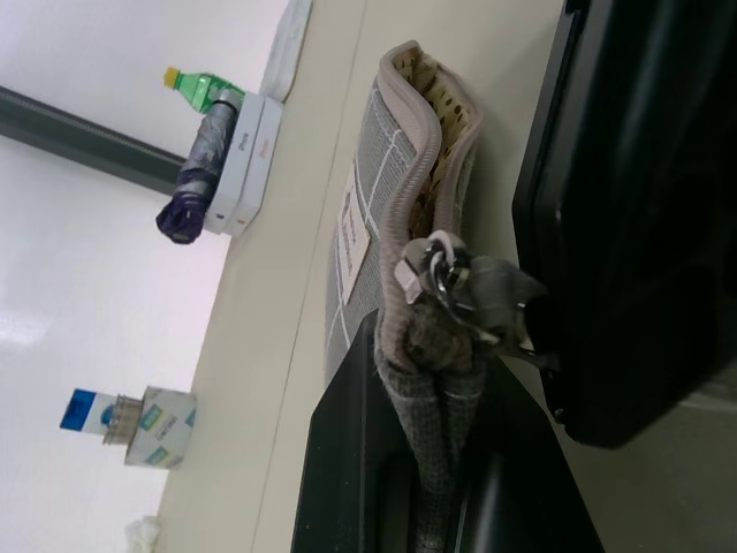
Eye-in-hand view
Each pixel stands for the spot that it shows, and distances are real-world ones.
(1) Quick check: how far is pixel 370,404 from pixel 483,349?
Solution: 1.7 centimetres
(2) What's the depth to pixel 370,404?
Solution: 6.2 centimetres
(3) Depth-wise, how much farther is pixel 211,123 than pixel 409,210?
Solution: 51.0 centimetres
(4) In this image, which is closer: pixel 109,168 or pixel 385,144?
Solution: pixel 385,144
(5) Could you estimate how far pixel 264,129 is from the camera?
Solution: 57.5 centimetres
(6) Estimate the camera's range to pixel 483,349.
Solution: 6.1 centimetres
